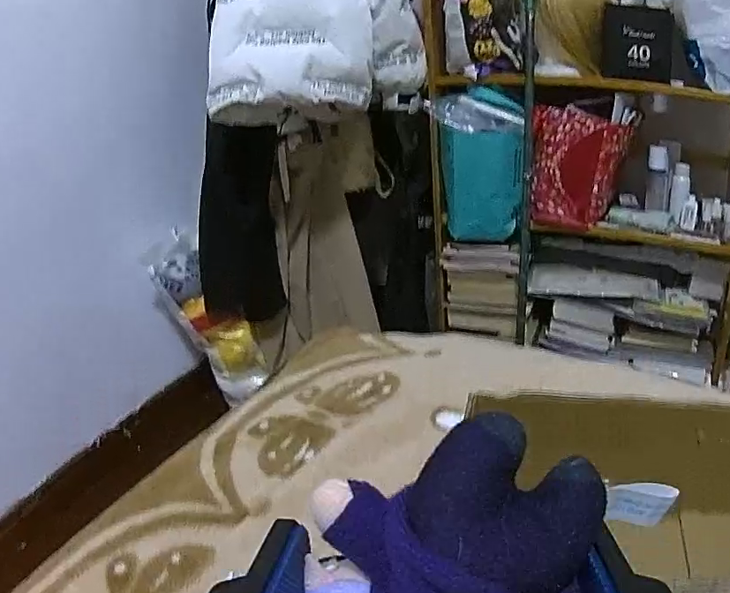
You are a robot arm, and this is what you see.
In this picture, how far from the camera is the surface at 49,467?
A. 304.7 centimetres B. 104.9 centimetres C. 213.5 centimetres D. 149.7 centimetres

B.

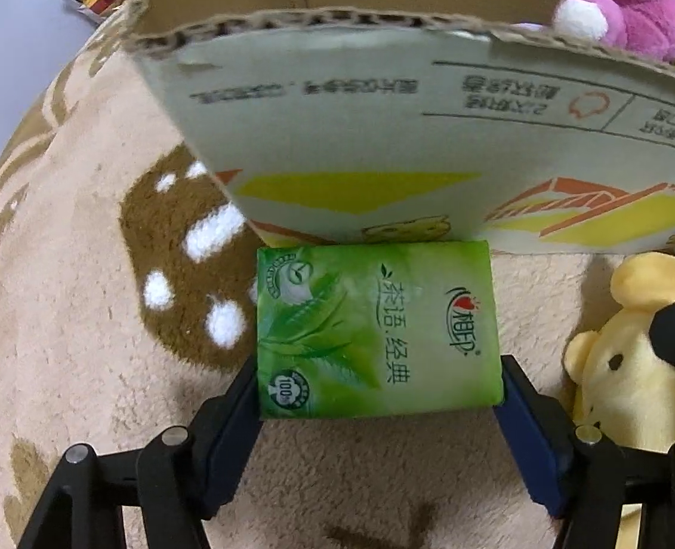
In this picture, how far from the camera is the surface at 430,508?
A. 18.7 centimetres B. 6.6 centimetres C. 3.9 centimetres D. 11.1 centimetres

D.

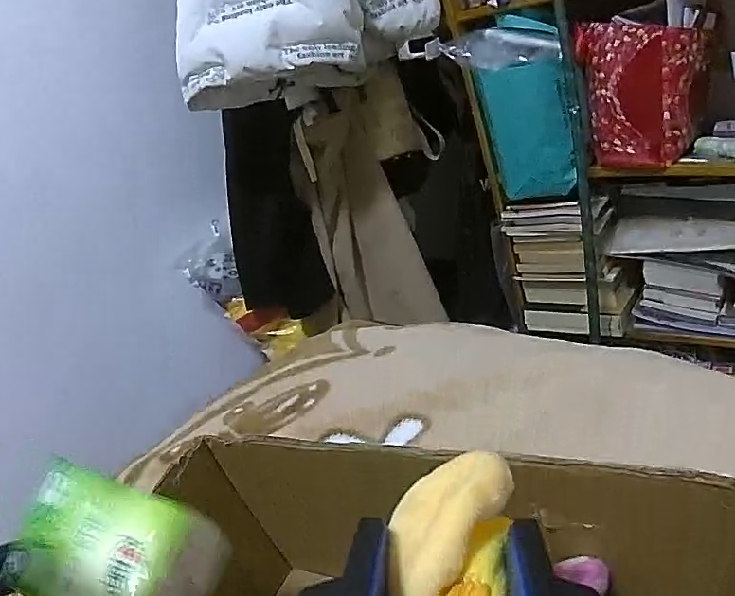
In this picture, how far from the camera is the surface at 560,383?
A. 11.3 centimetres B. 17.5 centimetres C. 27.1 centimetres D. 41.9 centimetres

D.

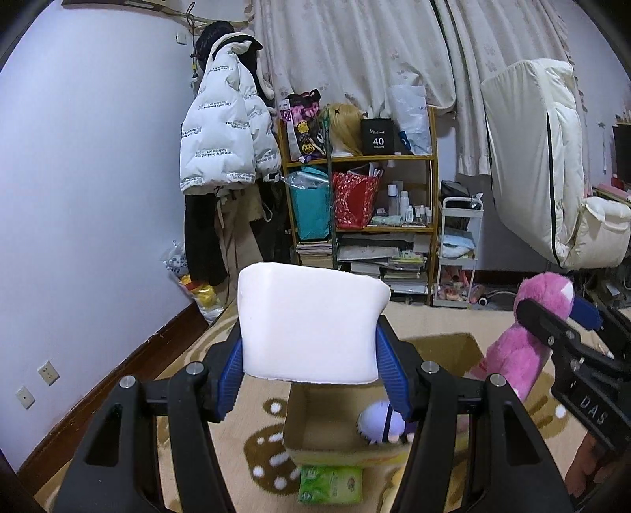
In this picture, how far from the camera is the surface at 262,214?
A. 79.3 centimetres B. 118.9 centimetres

B.

